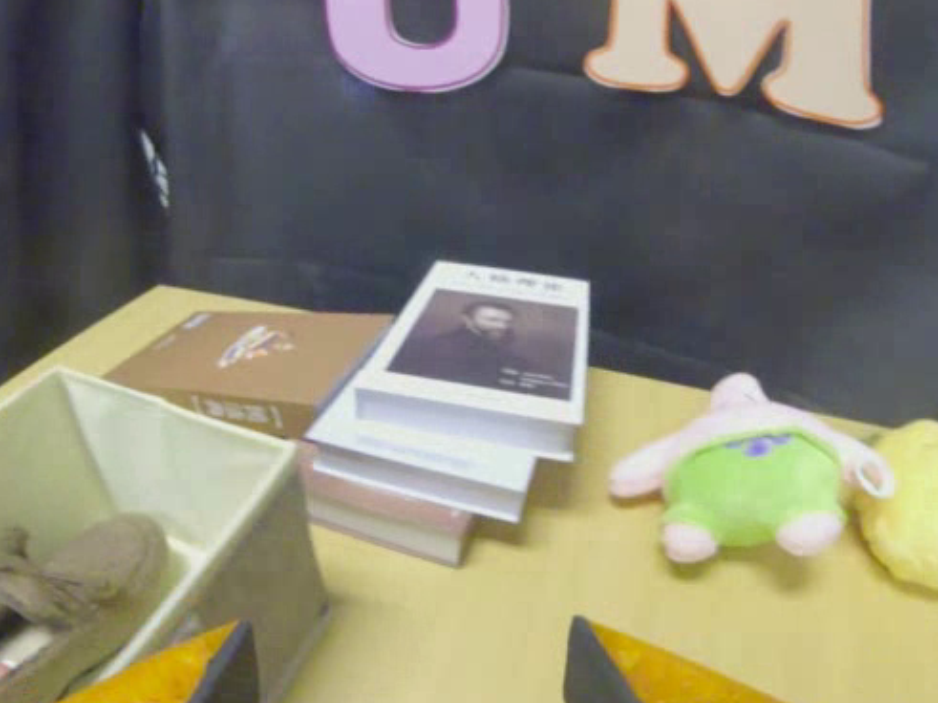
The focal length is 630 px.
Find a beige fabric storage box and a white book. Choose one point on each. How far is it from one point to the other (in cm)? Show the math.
Beige fabric storage box: at (62, 455), depth ≈ 37.5 cm
White book: at (469, 375), depth ≈ 47.5 cm
Gap across the image ≈ 28.7 cm
Depth gap = 47.5 − 37.5 = 10.0 cm
Total distance = √(gap across the image² + depth gap²) = √(28.7² + 10.0²) = 30.4 cm
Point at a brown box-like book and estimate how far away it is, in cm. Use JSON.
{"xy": [247, 365], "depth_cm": 55.7}
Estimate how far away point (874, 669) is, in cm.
33.3
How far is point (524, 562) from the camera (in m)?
0.448
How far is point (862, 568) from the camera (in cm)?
41.8
